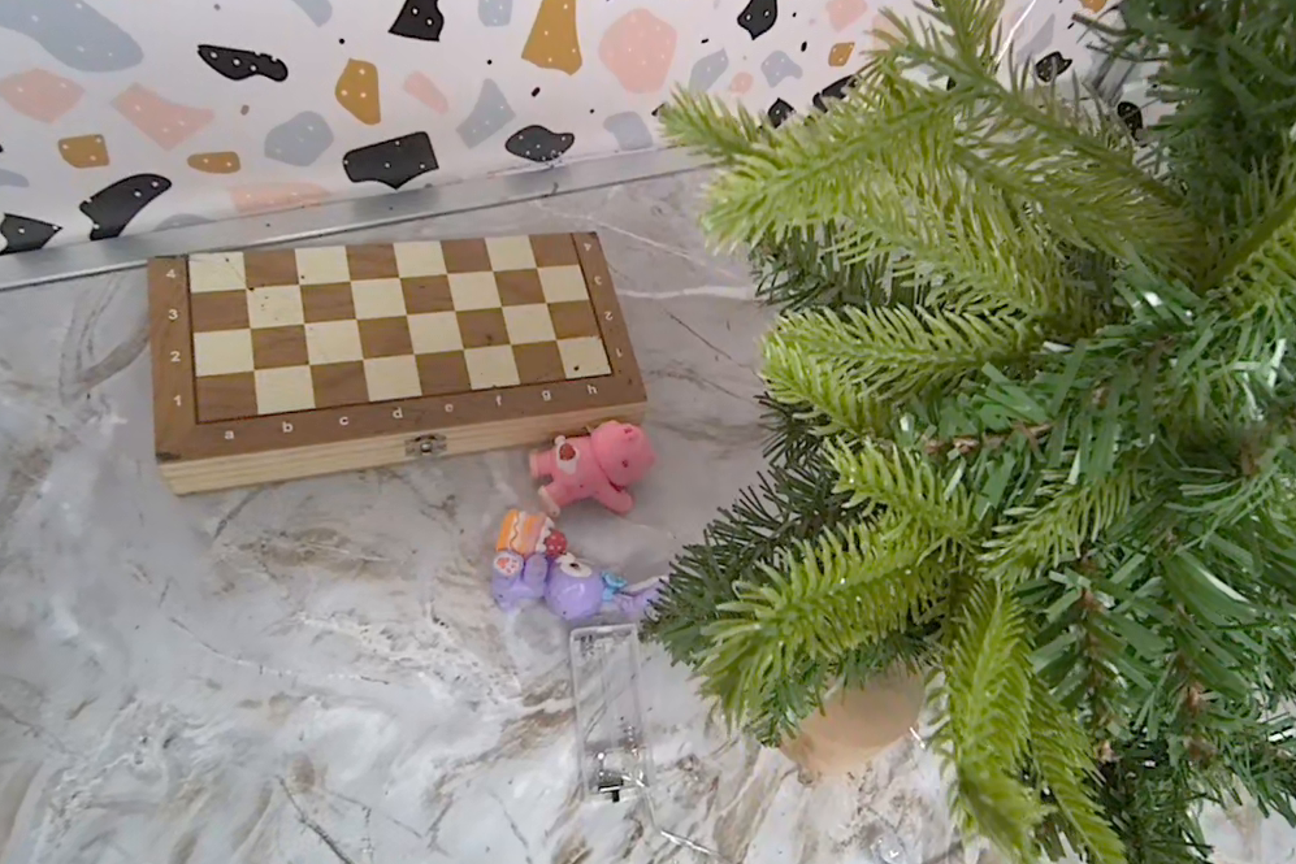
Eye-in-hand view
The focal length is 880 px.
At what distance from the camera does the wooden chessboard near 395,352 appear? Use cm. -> The camera sees the wooden chessboard near 395,352 at a depth of 46.1 cm.
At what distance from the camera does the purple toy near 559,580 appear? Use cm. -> The camera sees the purple toy near 559,580 at a depth of 42.9 cm.
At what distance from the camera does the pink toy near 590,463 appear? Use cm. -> The camera sees the pink toy near 590,463 at a depth of 46.7 cm.
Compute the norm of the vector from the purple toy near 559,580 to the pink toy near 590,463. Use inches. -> Taking depth into account, the purple toy near 559,580 and the pink toy near 590,463 are 2.7 in apart.
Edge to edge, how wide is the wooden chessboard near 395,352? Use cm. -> Width-wise, the wooden chessboard near 395,352 comes in at 12.2 cm.
